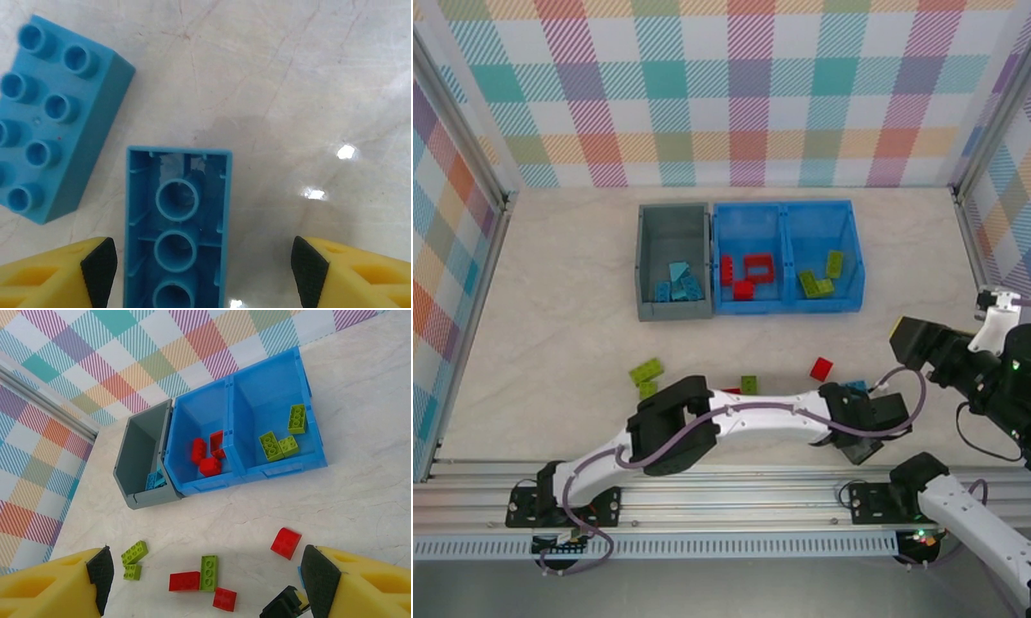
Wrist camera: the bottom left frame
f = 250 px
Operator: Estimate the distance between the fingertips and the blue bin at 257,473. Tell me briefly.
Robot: About 39.7 cm from the blue bin at 257,473.
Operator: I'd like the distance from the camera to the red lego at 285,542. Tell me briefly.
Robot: Somewhere near 42.1 cm.
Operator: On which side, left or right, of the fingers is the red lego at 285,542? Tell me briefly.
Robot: Right for the red lego at 285,542.
